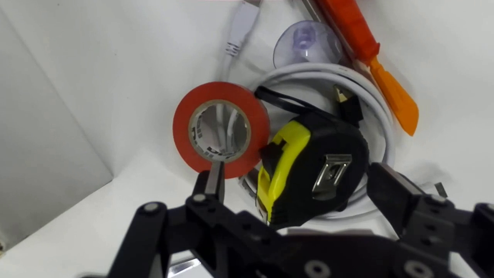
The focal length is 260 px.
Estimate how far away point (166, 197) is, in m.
0.225
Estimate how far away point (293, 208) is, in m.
0.168
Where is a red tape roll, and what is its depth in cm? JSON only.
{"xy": [215, 93], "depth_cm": 17.0}
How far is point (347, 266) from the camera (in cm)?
7.6
